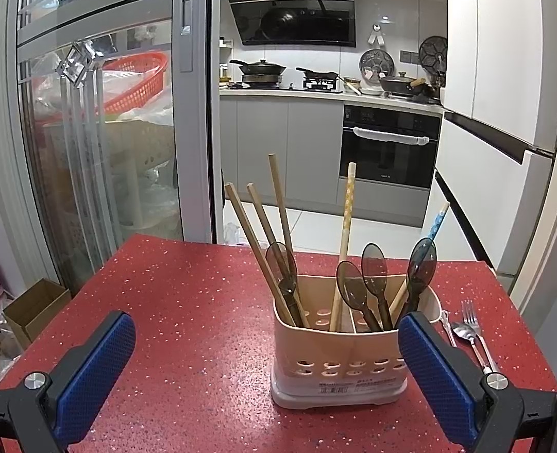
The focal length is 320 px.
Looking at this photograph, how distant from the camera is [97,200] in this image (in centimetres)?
69.4

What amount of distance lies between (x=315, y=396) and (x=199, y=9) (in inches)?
22.44

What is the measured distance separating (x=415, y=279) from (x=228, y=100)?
1773 mm

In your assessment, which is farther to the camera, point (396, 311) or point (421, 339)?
point (396, 311)

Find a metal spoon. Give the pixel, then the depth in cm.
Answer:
(464, 331), 38.7 cm

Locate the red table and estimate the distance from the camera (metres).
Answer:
(181,410), 0.288 metres

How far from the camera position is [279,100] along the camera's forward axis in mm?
1732

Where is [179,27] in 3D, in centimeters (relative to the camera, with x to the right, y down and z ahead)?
(-16.4, -33.5, 43.9)

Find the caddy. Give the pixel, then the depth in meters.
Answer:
(340,364), 0.262 meters

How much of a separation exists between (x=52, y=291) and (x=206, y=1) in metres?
1.03

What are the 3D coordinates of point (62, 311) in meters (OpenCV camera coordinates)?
(-0.330, 0.132, 0.394)

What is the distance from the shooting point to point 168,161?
659 mm

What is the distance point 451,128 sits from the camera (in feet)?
3.37

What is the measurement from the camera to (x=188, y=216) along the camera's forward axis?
0.61m

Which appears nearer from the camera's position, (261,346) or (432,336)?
(432,336)

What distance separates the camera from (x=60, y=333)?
353 millimetres

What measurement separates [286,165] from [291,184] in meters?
0.13

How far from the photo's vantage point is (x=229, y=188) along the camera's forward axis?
0.25 metres

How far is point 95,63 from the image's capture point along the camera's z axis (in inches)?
20.95

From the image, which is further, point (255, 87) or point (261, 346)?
point (255, 87)
